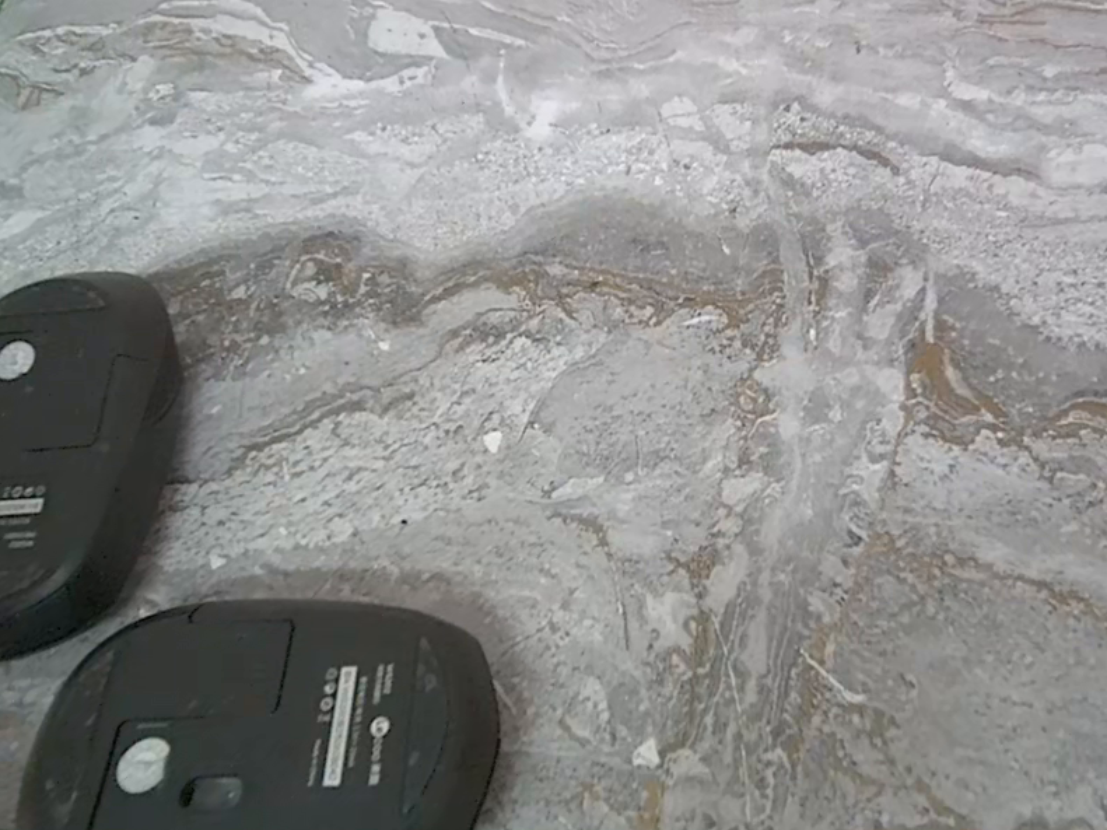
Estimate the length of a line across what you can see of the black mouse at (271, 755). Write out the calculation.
Actual size: about 9.6 cm
Edge pixels: (27, 763), (499, 748)
Size in pixels = sqrt((499 - 27)^2 + (763 - 748)^2) = 472 px
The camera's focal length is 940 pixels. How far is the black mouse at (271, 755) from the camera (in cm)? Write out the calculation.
Distance = focal length * actual size / size in pixels = 940 * 9.6 / 472 = 19.1 cm
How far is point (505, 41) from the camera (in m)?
0.340
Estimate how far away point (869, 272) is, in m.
0.276
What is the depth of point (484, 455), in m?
0.258
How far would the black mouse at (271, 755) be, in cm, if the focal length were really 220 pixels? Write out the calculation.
Distance = focal length * actual size / size in pixels = 220 * 9.6 / 472 = 4.5 cm
